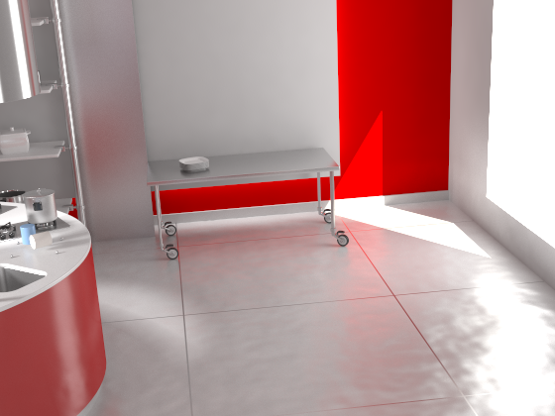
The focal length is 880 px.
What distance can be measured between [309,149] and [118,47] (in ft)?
6.07

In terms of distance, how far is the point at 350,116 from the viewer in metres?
8.13

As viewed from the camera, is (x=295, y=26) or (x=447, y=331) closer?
(x=447, y=331)

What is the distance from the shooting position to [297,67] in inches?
301

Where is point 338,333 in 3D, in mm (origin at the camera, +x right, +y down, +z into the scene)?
(396, 816, 5694)

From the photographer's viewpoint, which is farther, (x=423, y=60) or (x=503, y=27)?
(x=423, y=60)

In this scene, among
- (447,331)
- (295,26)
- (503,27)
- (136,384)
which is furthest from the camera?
(295,26)

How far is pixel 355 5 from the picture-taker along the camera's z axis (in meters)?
7.86

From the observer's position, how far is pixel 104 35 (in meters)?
7.28

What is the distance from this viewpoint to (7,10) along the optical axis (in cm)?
490

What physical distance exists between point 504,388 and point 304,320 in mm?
1510

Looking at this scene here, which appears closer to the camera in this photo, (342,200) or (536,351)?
(536,351)

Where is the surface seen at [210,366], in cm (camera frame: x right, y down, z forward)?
(-41, 97, 531)

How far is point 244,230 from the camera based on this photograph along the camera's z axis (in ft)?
25.8

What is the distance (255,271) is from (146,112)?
178 centimetres

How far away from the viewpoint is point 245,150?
7.78m

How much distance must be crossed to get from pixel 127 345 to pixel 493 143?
11.5ft

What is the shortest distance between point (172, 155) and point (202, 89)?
62cm

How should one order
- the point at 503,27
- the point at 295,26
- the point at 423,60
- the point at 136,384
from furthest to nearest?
1. the point at 423,60
2. the point at 295,26
3. the point at 503,27
4. the point at 136,384

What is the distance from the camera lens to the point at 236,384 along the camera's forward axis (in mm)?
5074

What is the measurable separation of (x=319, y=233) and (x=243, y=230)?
0.70m

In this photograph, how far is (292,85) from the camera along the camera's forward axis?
768 centimetres

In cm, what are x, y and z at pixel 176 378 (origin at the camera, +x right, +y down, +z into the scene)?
(-60, 102, 518)
